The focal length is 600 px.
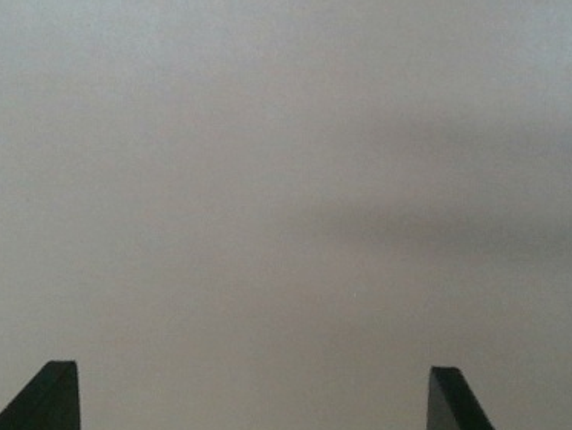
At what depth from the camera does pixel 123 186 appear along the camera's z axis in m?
0.61

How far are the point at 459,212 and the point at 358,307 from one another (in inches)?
5.77

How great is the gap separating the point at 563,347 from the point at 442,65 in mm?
333

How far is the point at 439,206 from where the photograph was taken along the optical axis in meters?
0.61

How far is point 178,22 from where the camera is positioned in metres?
0.57

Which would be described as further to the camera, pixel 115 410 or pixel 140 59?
pixel 115 410

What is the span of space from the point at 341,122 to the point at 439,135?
0.10 meters

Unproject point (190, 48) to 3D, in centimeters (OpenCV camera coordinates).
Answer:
(-9.4, -16.5, 57.9)

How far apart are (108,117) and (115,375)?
0.931ft

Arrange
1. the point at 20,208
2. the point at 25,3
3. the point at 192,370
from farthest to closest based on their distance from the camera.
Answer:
the point at 192,370, the point at 20,208, the point at 25,3

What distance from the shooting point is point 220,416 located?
0.68 meters

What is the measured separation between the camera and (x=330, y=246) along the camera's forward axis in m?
0.63

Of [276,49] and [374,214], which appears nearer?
[276,49]

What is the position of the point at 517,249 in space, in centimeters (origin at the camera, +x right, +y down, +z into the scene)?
(24.3, 3.6, 62.2)

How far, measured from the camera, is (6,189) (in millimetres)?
619

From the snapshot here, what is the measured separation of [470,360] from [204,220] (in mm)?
324

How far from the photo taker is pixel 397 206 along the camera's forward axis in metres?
0.61

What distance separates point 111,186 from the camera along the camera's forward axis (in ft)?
2.02

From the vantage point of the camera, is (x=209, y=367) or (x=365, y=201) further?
(x=209, y=367)

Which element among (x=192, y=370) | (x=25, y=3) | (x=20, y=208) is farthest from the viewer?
(x=192, y=370)

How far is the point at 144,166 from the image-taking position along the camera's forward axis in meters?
0.61

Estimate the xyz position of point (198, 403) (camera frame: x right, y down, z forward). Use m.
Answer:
(-0.097, 0.207, 0.674)

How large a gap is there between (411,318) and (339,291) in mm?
84
